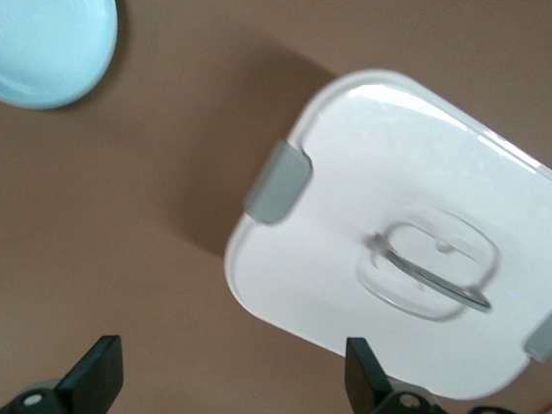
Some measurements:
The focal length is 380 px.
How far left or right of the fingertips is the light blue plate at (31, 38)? left by 22.3 cm
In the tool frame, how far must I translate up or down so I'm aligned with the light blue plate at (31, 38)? up by 22.3 cm
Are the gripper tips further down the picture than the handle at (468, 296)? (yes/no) yes
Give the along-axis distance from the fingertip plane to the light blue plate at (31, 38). ~24.3 cm
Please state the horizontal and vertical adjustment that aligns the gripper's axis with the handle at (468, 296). right by 19.7 cm, down by 2.5 cm
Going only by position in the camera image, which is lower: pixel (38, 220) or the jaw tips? the jaw tips
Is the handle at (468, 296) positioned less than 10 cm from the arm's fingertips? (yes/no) no
